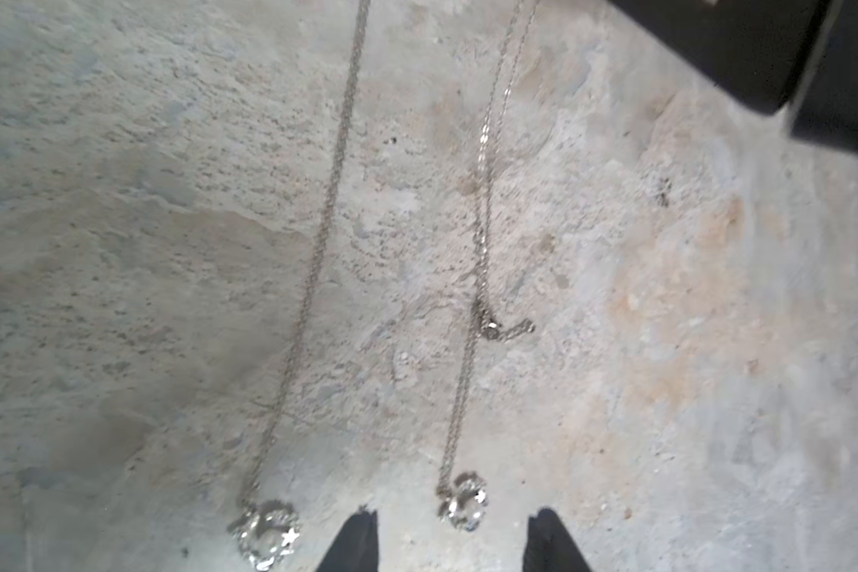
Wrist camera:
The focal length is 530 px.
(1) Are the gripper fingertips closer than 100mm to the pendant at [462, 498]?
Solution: yep
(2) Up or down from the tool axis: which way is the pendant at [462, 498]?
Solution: down
